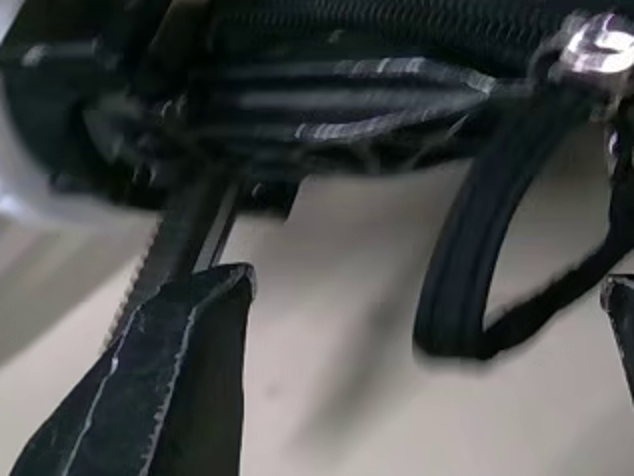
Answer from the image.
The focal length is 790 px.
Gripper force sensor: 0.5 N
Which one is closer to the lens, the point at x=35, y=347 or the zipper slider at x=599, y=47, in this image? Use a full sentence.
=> Of the point at x=35, y=347 and the zipper slider at x=599, y=47, the lower depth value goes to the zipper slider at x=599, y=47.
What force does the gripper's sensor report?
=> The gripper's force sensor reports 0.5 N.
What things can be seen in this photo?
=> A black zippered item with a fabric loop, a shiny metal piece, dark gripper fingers and a pale surface are in view.
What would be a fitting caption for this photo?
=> A robot's gripper hovers near a black zippered bag or pouch over a pale surface.
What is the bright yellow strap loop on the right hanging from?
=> The strap loop is black, not yellow, and it hangs from the dark zippered item at the top.
